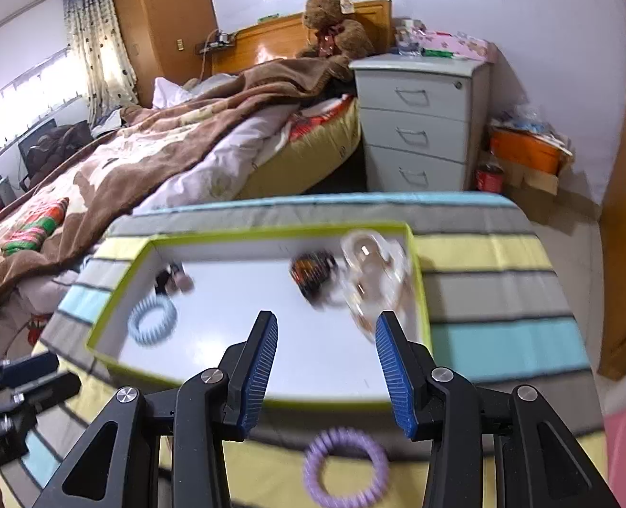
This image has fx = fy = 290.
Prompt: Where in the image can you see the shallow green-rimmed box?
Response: (102, 340)

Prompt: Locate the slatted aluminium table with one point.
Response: slatted aluminium table not visible

